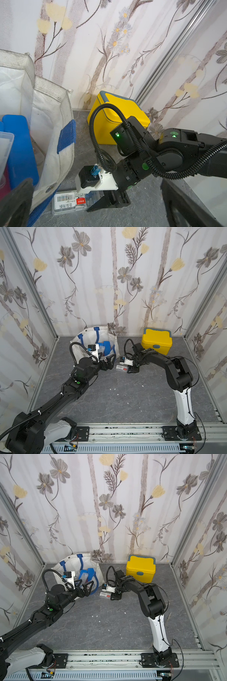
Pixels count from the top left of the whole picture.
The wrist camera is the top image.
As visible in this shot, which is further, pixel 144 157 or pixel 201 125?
pixel 201 125

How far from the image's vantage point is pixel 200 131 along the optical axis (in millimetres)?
665

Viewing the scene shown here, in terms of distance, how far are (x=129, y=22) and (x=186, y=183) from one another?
2.300 feet

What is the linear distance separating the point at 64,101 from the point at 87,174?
0.457ft

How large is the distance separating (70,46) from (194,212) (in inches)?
19.58

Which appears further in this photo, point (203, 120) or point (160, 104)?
point (160, 104)

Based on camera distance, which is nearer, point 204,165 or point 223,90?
point 204,165

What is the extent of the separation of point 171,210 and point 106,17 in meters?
0.529

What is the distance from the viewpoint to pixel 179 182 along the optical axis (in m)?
0.610

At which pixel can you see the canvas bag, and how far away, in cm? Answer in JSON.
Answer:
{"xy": [0, 84], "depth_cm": 23.0}

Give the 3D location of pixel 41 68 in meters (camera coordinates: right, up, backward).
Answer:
(-0.260, 0.152, -0.420)

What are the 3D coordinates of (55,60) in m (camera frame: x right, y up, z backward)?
(-0.211, 0.180, -0.436)

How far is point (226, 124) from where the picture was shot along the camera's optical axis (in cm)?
60.9

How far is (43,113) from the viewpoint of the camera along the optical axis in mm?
253

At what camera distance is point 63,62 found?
0.456 m

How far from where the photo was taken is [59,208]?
0.265m

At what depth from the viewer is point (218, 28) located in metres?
0.641

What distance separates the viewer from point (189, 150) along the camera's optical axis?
23.1 centimetres
